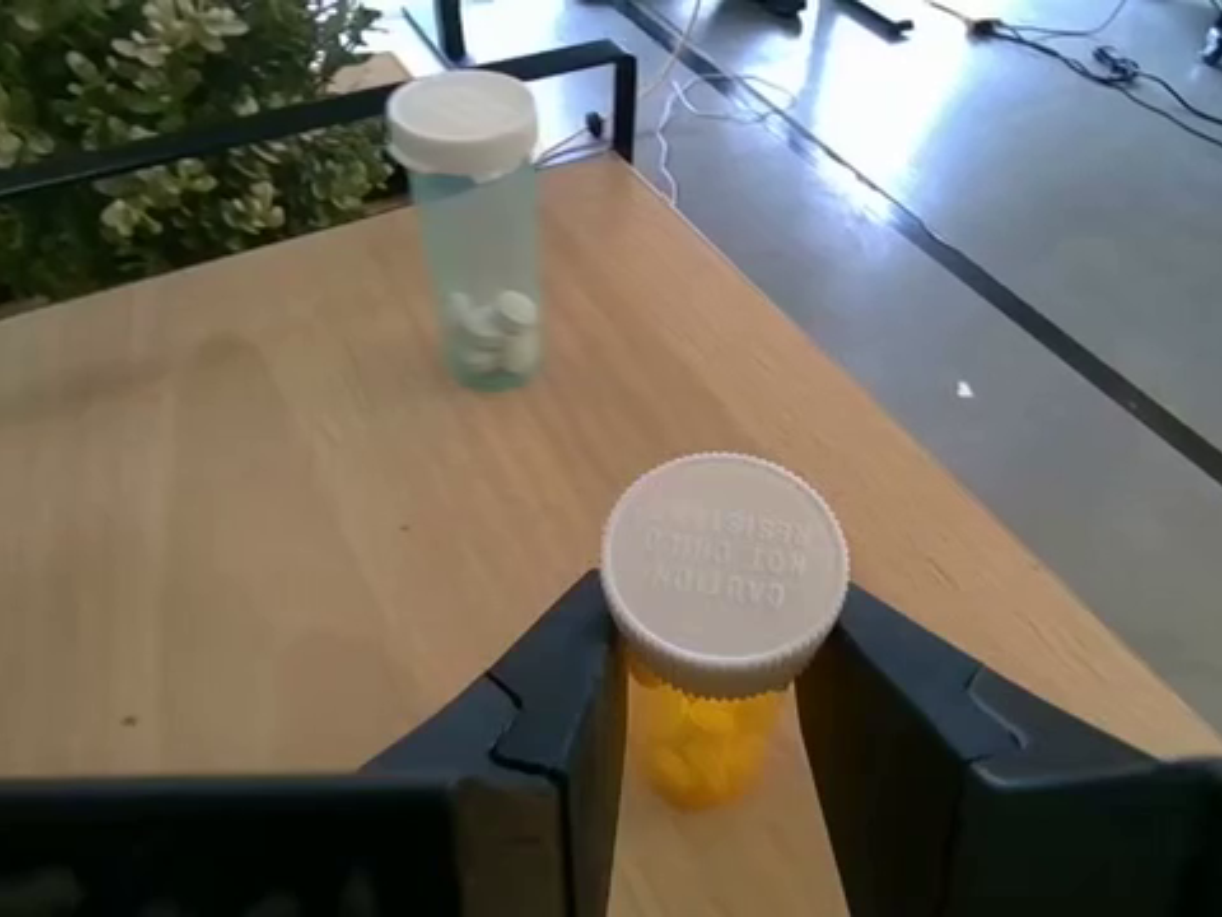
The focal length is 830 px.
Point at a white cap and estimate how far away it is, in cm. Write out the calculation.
Position in the image: (726, 546)
Opposite edges: (602, 575), (846, 575)
Apparent span = 846 − 602 = 244 px
Actual span ≈ 2.5 cm
Distance from the camera = focal length × actual span / apparent span = 830 × 2.5 / 244 = 8.5 cm
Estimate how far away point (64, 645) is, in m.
0.142
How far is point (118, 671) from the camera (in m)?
0.139
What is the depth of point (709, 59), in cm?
243.7
